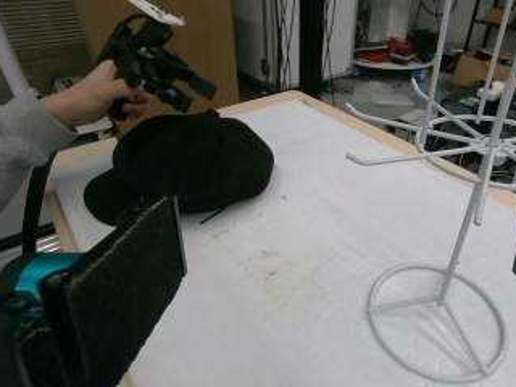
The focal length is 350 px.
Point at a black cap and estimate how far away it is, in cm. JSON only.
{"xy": [195, 157], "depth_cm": 46.3}
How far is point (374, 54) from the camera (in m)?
2.934
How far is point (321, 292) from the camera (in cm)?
37.9
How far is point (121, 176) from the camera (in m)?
0.453
